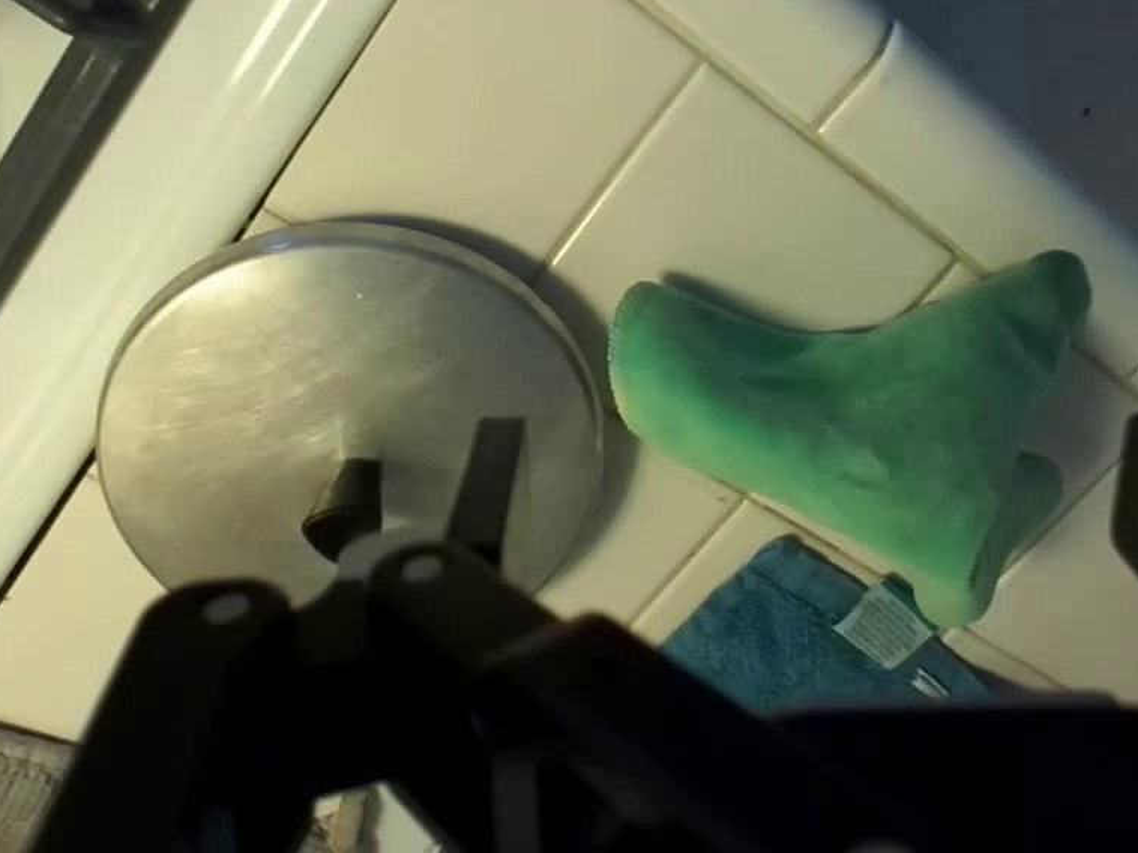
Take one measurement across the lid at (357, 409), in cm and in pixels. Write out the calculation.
Physical size ≈ 15.1 cm
Endpoints: (99, 423), (595, 397)
Size in pixels = √((595 − 99)² + (423 − 397)²) = 497 px
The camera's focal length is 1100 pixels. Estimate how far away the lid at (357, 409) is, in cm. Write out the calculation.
Depth = focal length × physical size ÷ size in pixels = 1100 × 15.1 ÷ 497 = 33.4 cm
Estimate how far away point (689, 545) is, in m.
0.404
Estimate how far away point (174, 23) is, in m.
0.309
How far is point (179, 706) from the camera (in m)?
0.093
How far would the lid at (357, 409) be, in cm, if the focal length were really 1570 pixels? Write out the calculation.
Depth = focal length × physical size ÷ size in pixels = 1570 × 15.1 ÷ 497 = 47.7 cm
